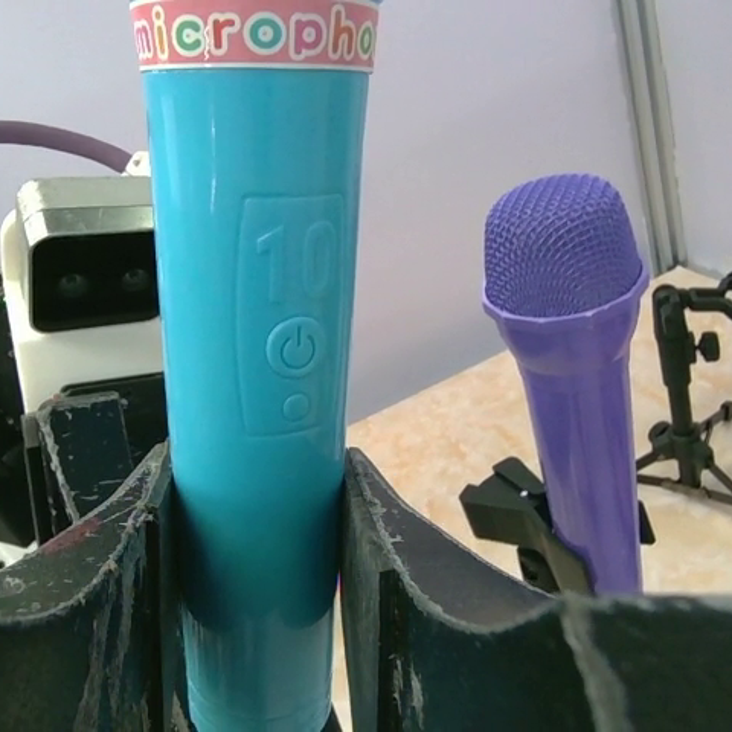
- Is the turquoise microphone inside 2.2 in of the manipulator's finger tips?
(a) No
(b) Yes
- a
